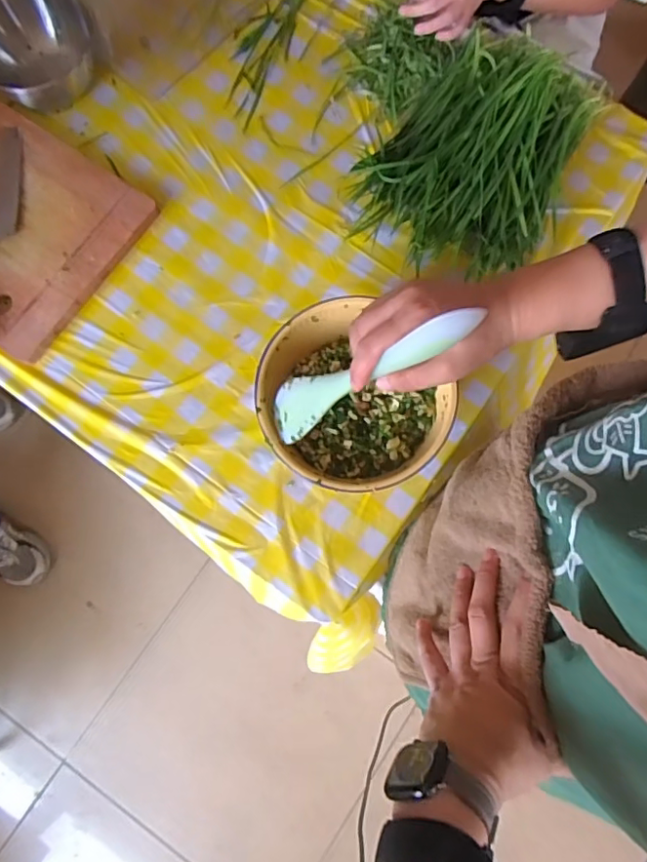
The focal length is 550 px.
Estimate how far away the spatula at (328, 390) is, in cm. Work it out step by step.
Edges: (277, 431), (480, 308)
True size ≈ 19.4 cm
Size in the image = √((480 - 277)² + (431 - 308)²) = 237 px
Depth = focal length × true size / size in the image = 550 × 19.4 / 237 = 45.0 cm
